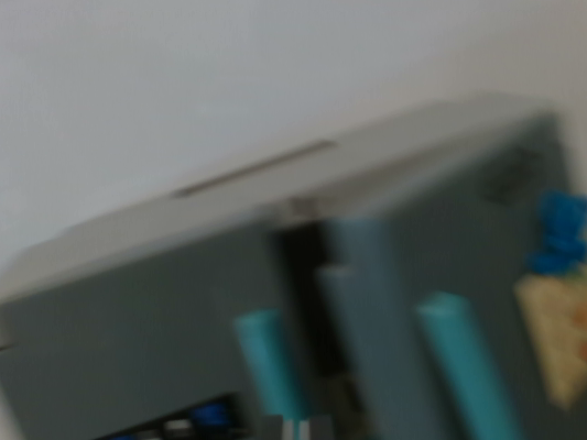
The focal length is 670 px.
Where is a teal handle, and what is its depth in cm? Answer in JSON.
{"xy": [476, 389], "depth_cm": 30.7}
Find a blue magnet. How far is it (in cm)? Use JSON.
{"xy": [564, 230], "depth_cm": 38.2}
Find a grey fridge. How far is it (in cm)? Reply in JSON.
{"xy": [140, 334], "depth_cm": 36.2}
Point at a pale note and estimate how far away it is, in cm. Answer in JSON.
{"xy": [575, 329], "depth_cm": 39.0}
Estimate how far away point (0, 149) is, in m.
0.570
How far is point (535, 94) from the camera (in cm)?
63.2
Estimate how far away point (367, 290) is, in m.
0.305
